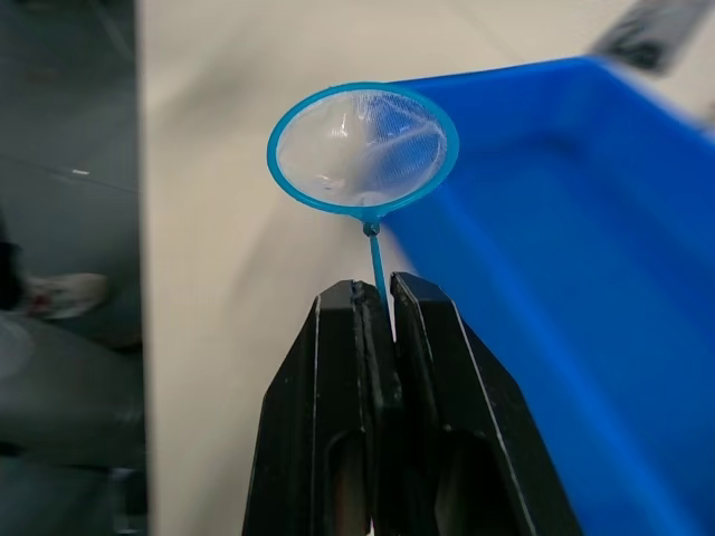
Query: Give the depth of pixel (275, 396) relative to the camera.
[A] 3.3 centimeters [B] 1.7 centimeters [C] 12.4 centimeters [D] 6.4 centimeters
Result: [D] 6.4 centimeters
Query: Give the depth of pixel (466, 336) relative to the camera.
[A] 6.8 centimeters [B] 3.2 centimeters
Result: [A] 6.8 centimeters
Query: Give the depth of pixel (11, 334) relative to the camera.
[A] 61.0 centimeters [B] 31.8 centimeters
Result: [B] 31.8 centimeters
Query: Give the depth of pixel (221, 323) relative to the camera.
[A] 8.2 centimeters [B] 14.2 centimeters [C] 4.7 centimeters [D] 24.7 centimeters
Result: [D] 24.7 centimeters
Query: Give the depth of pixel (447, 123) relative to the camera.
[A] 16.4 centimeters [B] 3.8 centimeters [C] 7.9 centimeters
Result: [A] 16.4 centimeters
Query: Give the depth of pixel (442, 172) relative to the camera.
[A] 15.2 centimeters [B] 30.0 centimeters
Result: [A] 15.2 centimeters
